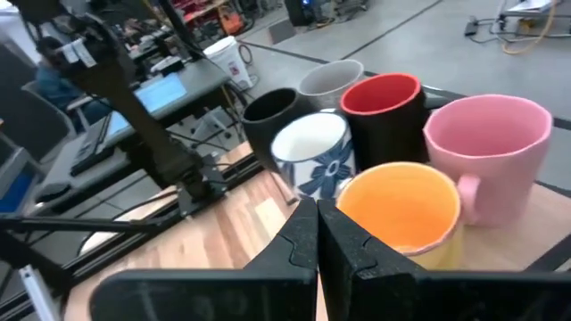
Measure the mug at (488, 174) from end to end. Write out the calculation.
Physical span: about 11.8 cm
Endpoints: (488, 94), (488, 225)
Apparent span = 225 - 94 = 131 px
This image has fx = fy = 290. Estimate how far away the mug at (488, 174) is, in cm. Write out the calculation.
Depth = focal length * physical span / apparent span = 290 * 11.8 / 131 = 26.1 cm
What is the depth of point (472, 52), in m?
2.56
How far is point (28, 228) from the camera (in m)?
0.57
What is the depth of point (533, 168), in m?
0.23
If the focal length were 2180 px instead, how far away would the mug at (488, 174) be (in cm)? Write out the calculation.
Depth = focal length * physical span / apparent span = 2180 * 11.8 / 131 = 196.4 cm
